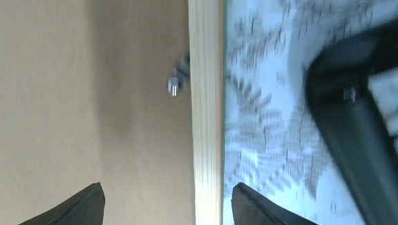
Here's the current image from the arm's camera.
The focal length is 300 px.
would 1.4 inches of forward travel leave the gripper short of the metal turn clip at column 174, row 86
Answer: Yep
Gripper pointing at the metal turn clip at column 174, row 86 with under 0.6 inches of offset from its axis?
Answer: Nope
